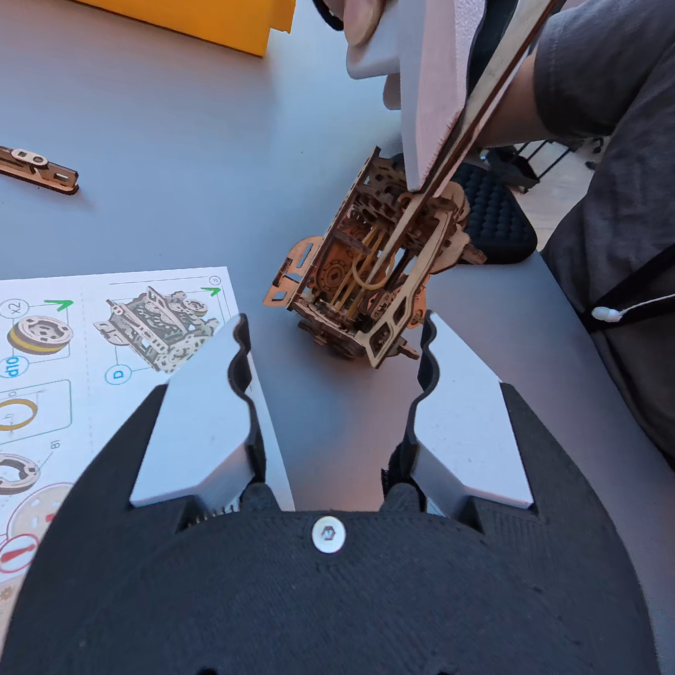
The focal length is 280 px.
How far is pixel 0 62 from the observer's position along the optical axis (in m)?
0.176

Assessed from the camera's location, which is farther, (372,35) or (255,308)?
(255,308)

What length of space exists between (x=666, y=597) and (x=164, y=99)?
513 millimetres

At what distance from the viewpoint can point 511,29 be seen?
0.277ft

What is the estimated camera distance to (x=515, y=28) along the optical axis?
84mm

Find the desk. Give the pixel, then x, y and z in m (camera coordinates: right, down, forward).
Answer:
(182,146), at (-0.111, -0.137, 0.203)

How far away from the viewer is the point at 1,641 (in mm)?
85

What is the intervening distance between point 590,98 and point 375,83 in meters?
0.230

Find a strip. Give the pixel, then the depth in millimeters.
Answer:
[471, 120], 94 millimeters

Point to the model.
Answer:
(368, 277)

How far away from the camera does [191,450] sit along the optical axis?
6.9cm

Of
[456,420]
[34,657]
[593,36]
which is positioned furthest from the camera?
[593,36]

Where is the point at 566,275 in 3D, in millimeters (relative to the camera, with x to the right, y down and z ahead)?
(260, -71, 322)

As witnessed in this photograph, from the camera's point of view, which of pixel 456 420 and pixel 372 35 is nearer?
pixel 456 420

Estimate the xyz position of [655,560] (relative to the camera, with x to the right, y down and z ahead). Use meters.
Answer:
(0.234, 0.164, 0.208)

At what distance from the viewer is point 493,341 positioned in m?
0.242

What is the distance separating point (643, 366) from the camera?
26.9cm

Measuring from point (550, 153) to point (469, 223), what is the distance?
324.1 cm

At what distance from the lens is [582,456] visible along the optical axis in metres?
0.224

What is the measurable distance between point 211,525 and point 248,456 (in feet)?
0.065
